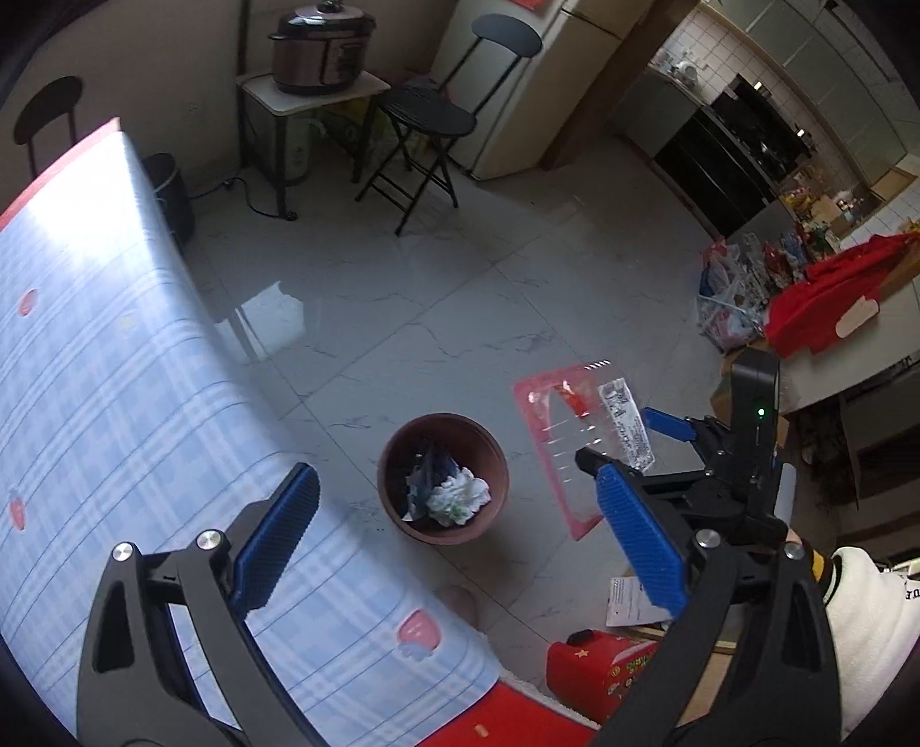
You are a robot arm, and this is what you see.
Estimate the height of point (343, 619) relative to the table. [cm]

0.0

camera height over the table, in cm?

18.2

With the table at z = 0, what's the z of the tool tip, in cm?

5.5

